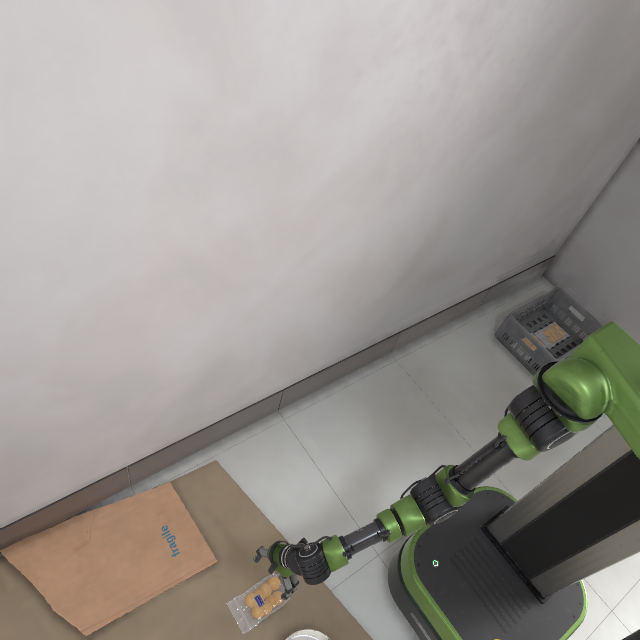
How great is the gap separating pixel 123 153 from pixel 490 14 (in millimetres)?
866

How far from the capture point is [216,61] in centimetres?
90.8

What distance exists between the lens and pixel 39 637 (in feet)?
5.123

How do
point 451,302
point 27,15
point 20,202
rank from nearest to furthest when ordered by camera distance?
point 27,15 → point 20,202 → point 451,302

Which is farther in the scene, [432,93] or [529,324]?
[529,324]

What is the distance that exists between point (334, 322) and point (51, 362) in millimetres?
953

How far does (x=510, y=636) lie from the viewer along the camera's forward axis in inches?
61.71

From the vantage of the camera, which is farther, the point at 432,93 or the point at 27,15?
the point at 432,93

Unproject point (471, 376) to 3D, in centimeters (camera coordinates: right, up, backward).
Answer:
(68.0, -25.4, -247.2)

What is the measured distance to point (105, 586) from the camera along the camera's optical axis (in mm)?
1668

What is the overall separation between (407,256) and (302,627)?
123.1 centimetres

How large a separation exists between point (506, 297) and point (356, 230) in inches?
61.50

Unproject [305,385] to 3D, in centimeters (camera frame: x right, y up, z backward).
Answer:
(-5.7, -25.6, -214.9)

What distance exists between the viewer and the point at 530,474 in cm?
221.2

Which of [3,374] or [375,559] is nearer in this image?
[3,374]

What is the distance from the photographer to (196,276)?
4.204 feet

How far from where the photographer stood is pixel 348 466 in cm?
208.1

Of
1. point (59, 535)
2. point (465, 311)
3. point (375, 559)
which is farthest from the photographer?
point (465, 311)

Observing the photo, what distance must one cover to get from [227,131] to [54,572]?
1.424 meters

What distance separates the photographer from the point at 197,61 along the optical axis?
88.7cm

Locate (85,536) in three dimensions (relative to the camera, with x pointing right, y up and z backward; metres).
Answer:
(-0.744, -0.687, -1.746)

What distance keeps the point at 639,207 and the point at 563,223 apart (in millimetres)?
316

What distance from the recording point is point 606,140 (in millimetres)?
2169
